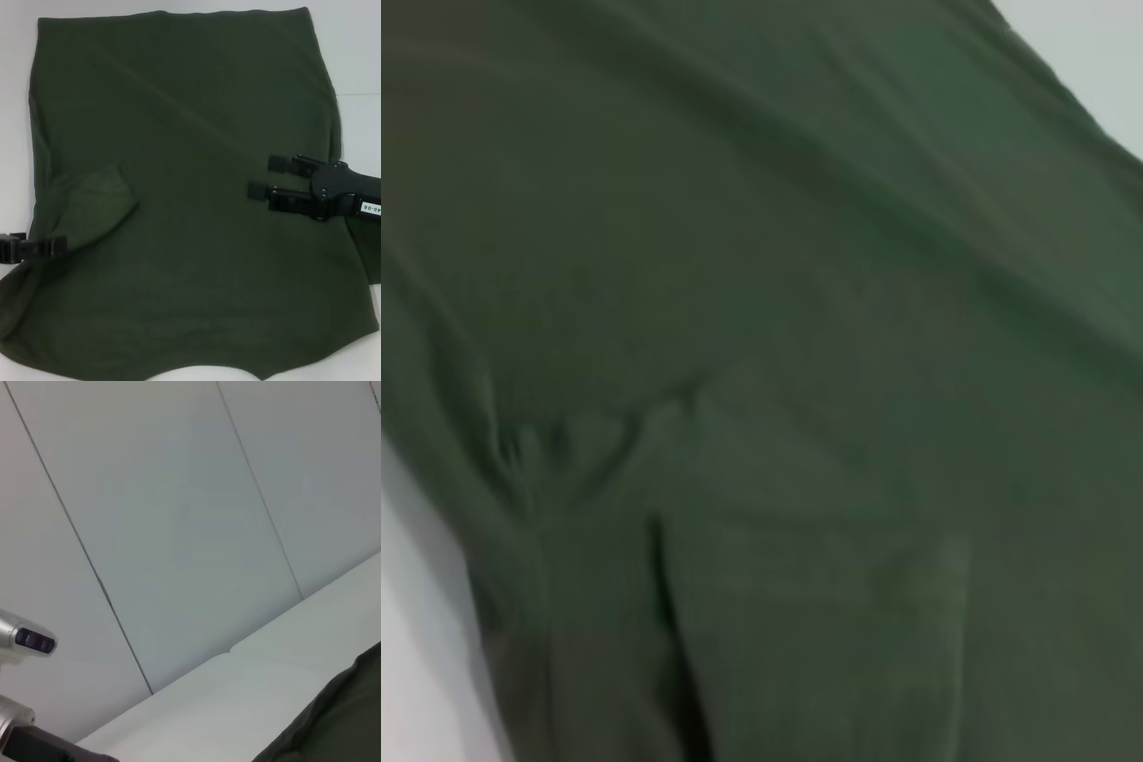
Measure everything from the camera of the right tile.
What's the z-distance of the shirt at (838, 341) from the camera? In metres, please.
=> Around 0.387 m.
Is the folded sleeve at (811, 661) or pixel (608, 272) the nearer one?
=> The folded sleeve at (811, 661) is closest.
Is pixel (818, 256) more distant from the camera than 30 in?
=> nope
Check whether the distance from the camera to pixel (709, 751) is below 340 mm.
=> yep
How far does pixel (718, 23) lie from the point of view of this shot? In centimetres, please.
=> Maybe 50.9 cm.
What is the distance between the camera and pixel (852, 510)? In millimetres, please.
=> Maybe 336 mm.
